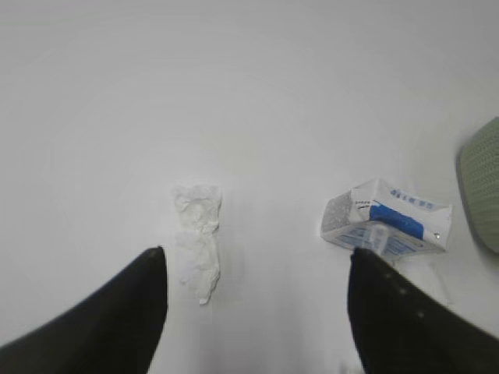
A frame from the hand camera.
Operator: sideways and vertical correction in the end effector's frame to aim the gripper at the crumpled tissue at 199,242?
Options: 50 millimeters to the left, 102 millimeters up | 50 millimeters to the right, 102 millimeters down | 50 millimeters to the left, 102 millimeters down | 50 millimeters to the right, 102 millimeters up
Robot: 50 millimeters to the left, 102 millimeters down
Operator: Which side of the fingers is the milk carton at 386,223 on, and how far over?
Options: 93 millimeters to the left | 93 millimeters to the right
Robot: 93 millimeters to the right
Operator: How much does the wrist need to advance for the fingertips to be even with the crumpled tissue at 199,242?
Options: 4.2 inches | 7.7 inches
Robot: 7.7 inches
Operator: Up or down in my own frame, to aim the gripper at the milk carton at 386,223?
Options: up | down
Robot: down
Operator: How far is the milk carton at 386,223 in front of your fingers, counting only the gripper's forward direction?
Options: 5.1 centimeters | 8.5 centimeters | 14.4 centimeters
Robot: 14.4 centimeters
